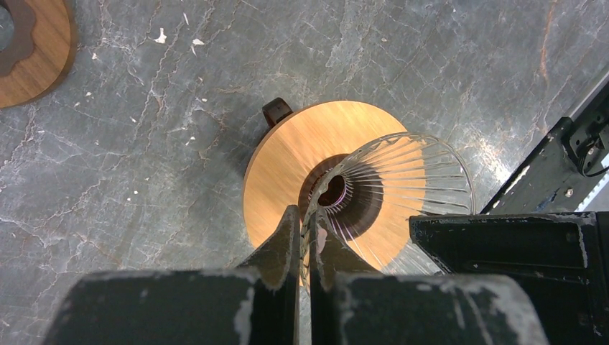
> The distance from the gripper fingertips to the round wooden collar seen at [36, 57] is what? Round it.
Something like 7 inches.
